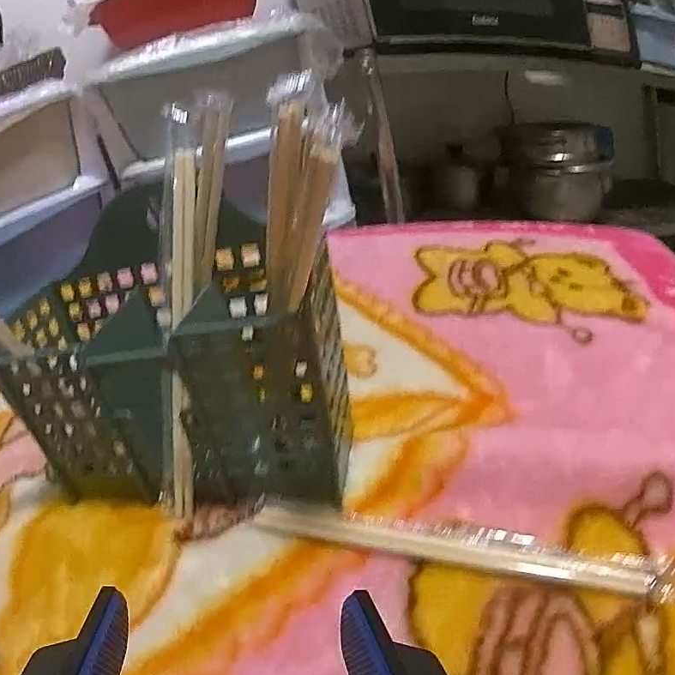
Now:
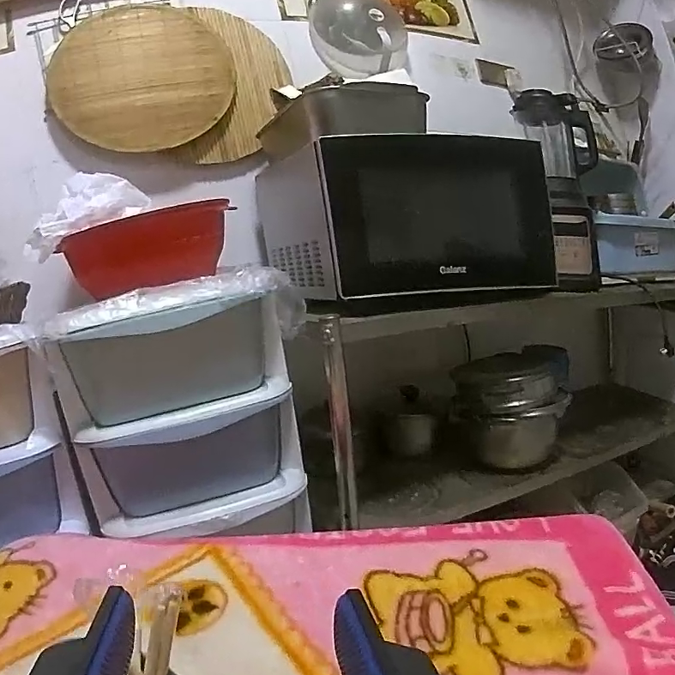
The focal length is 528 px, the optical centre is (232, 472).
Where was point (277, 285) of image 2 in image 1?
[311, 26]
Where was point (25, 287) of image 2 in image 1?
[62, 57]
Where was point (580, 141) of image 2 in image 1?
out of view
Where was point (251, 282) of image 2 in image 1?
[286, 22]
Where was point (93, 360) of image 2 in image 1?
[135, 99]
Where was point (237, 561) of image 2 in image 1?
hidden
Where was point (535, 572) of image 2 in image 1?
[584, 256]
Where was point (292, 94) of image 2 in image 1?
out of view
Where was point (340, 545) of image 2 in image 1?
[388, 234]
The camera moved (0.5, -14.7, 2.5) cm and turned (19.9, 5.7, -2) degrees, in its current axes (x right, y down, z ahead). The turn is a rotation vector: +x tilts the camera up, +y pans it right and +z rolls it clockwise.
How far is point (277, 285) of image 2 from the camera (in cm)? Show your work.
Match in image 1: (311, 26)
Lens distortion: too large to triangulate
Depth by eye ≈ 73.3 cm
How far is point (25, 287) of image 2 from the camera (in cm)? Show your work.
Match in image 1: (62, 57)
Lens distortion: too large to triangulate
Depth by eye ≈ 74.4 cm
